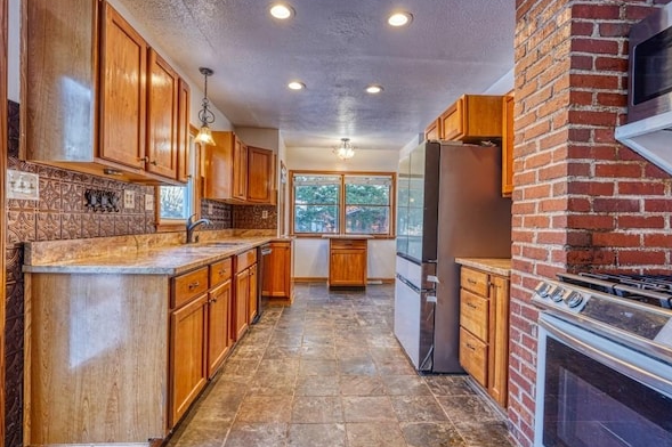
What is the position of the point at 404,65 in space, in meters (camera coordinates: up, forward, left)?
(1.34, 3.05, -0.58)

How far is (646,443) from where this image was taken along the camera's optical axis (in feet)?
2.86

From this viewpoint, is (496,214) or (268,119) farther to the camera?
(268,119)

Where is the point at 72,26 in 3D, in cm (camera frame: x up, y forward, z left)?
(83, 155, 111)

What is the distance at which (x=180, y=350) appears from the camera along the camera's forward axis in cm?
181

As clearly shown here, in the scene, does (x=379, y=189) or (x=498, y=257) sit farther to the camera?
(x=379, y=189)

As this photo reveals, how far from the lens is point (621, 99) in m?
1.39

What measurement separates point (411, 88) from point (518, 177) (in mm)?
2148

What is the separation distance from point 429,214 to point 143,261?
177 cm

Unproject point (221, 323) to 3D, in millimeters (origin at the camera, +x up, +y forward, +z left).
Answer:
(-695, 2522, 791)

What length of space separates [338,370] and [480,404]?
0.97 meters

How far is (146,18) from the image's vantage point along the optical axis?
242 cm

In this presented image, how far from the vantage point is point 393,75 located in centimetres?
327

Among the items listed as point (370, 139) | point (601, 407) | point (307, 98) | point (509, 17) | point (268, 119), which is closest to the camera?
point (601, 407)

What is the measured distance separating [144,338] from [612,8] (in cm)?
238

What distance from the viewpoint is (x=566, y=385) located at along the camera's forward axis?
1178mm

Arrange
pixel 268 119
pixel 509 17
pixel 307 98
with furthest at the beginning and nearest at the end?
pixel 268 119 > pixel 307 98 > pixel 509 17

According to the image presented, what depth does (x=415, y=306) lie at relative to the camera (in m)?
2.64

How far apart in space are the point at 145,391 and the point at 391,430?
3.96 ft

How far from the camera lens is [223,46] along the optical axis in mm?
2771

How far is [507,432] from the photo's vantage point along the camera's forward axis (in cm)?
182

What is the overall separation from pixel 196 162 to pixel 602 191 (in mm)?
3358
